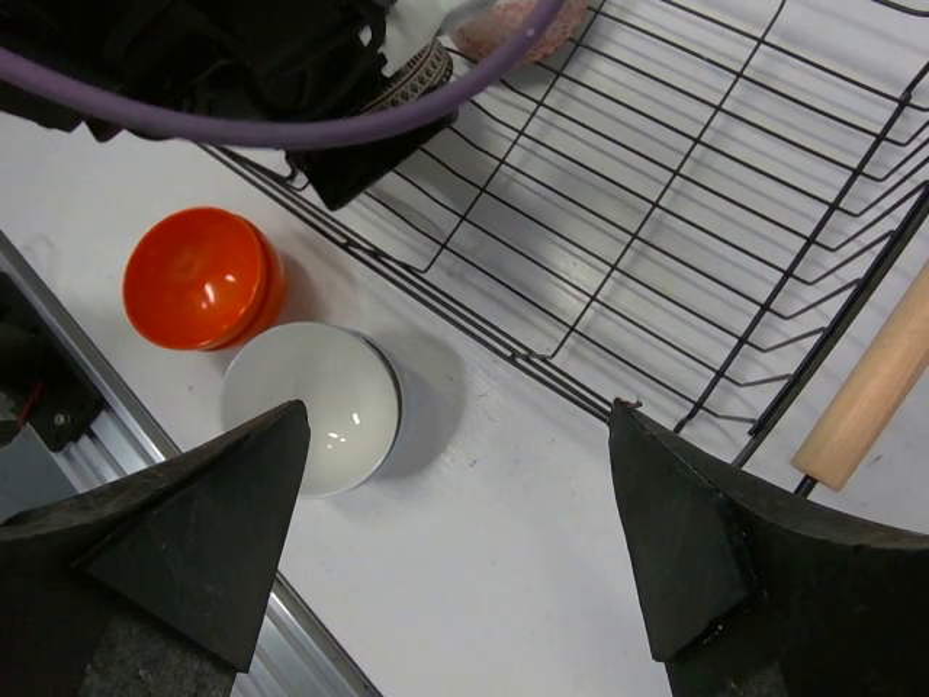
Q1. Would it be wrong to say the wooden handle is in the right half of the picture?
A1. no

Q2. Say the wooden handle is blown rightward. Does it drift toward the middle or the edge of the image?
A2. the edge

